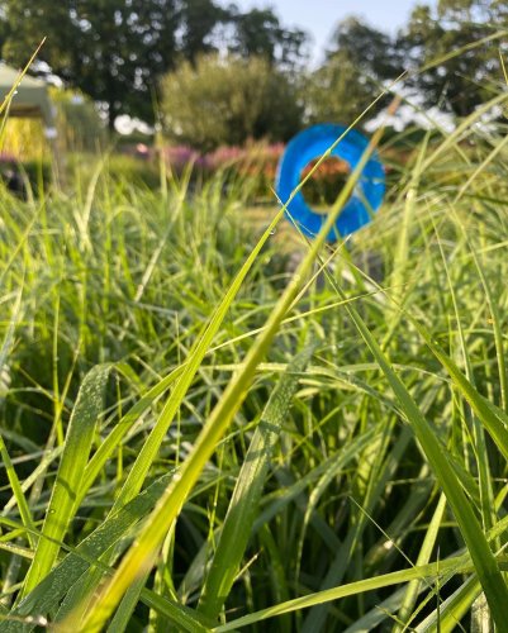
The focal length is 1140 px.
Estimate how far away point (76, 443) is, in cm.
122.6
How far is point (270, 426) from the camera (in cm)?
129.8
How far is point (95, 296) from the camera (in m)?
2.01
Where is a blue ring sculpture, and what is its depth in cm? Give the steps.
Location: (345, 152)
Opposite edges: (302, 132), (359, 228)
Apparent span = sqrt((359 - 302)**2 + (228 - 132)**2) = 112 px
True span ~ 24.4 cm
Depth = focal length * true span / apparent span = 1140 * 24.4 / 112 = 248.4 cm
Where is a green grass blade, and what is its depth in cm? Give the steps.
Location: (213, 426)
Opposite edges: (91, 631), (380, 129)
Apparent span = sqrt((380 - 91)**2 + (631 - 129)**2) = 579 px
True span ~ 45.1 cm
Depth = focal length * true span / apparent span = 1140 * 45.1 / 579 = 88.8 cm
